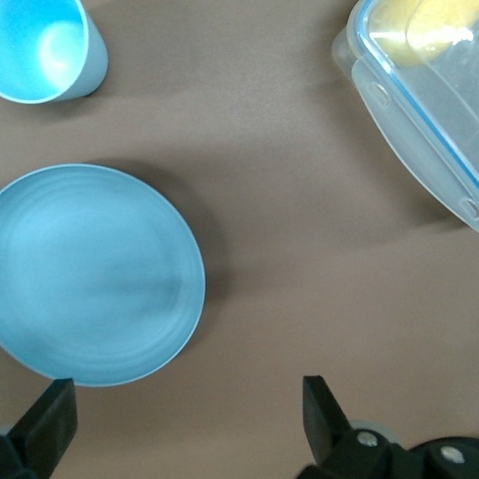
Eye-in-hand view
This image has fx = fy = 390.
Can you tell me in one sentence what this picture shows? A light blue plate, a matching cup and a clear plastic container with something yellow inside sit on a plain brownish surface, with black gripper parts at the bottom edge.
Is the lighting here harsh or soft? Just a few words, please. Fairly soft, with diffuse shadows
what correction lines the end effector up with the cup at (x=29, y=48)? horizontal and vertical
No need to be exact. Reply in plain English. Adjust 127 mm left and 188 mm up.
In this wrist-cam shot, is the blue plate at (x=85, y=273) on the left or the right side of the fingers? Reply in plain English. From what I can see, left.
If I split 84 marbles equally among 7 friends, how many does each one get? Each friend gets 12 marbles.
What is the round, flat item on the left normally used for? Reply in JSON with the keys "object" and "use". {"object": "plate", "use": "serving and eating food"}
